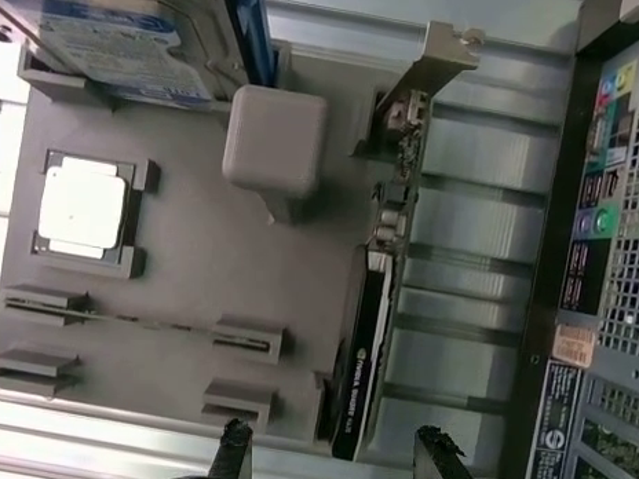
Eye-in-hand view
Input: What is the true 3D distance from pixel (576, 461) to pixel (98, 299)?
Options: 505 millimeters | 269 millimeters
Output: 269 millimeters
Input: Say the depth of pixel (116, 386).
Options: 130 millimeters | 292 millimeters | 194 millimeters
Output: 292 millimeters
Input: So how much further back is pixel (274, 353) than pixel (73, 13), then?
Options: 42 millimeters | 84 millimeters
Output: 84 millimeters
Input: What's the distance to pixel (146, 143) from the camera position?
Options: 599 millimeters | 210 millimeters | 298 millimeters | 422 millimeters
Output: 298 millimeters
